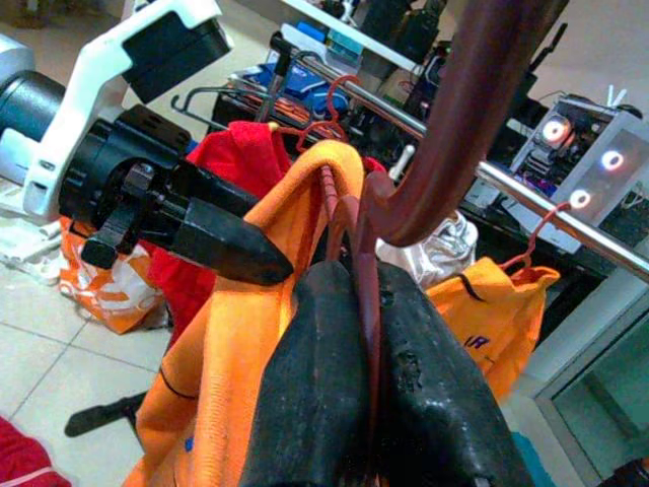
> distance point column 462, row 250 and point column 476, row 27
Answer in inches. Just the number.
22.5
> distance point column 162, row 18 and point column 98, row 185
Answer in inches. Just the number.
2.8
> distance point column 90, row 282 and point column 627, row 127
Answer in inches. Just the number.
58.7
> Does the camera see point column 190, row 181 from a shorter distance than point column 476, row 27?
No
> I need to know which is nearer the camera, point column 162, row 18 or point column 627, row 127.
point column 162, row 18
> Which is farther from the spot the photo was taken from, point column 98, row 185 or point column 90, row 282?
point column 90, row 282
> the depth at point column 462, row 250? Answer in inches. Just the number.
23.1
